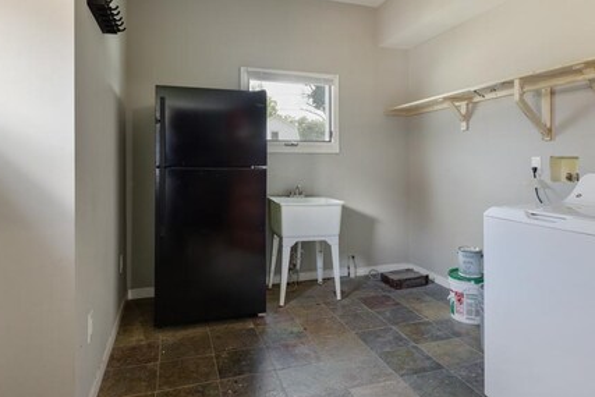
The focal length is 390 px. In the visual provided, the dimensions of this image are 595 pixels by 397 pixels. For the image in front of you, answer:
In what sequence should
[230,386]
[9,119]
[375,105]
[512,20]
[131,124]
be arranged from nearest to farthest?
[9,119], [230,386], [512,20], [131,124], [375,105]

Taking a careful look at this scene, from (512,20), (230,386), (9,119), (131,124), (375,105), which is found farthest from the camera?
(375,105)

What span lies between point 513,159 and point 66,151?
8.51 ft

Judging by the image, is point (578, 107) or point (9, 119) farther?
point (578, 107)

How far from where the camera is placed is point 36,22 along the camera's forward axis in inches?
54.2

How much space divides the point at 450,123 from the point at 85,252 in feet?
9.13

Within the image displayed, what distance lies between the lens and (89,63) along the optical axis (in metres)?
1.73

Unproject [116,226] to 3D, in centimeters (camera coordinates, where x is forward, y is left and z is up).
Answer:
(270, 119, -17)

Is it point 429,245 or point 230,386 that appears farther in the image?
point 429,245

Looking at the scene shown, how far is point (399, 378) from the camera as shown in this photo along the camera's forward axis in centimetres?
207

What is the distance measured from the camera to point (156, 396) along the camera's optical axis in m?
1.97

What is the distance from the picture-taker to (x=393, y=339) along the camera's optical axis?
2495 millimetres

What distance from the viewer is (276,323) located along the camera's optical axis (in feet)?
9.02

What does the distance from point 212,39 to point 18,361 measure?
102 inches

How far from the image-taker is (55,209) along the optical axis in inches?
57.2

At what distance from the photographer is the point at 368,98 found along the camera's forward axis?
3.68 m

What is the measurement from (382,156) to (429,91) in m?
0.75

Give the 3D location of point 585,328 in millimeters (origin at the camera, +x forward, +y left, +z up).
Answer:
(1347, -993, -439)

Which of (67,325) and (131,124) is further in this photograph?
(131,124)

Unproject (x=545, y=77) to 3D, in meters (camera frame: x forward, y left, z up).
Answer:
(2.20, -1.47, 0.72)

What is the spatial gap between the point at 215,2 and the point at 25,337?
9.01 ft

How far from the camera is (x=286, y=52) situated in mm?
3395

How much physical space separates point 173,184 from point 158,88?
24.7 inches
